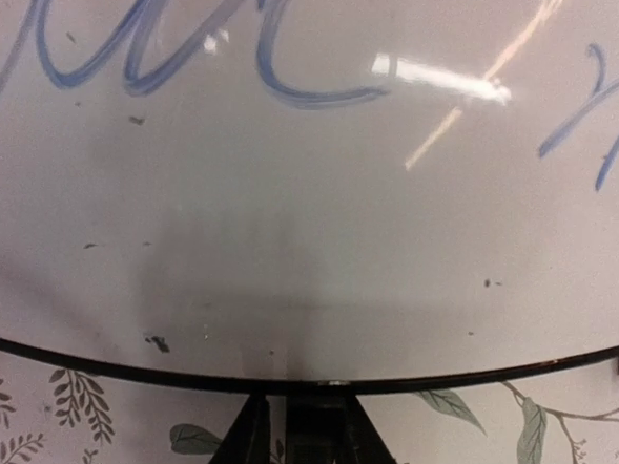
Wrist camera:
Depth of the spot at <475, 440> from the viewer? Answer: Roughly 105mm.
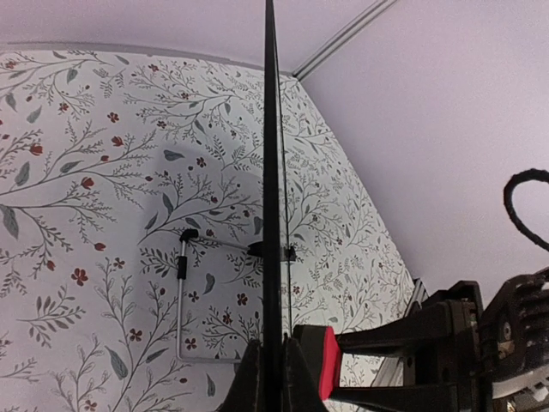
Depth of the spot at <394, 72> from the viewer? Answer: Roughly 704mm.
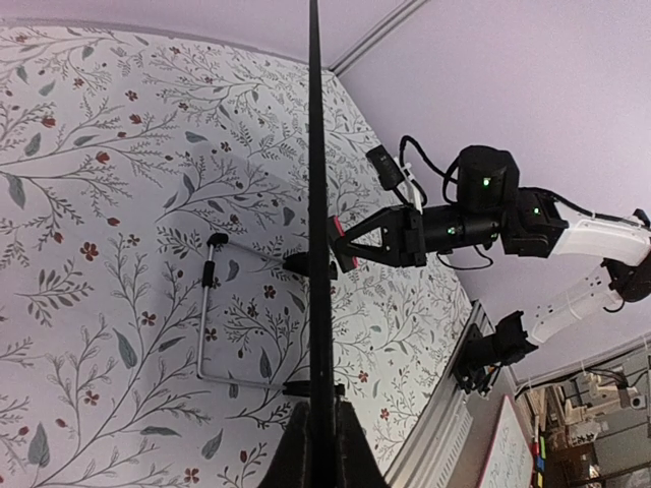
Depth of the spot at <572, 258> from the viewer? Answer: Roughly 683mm.
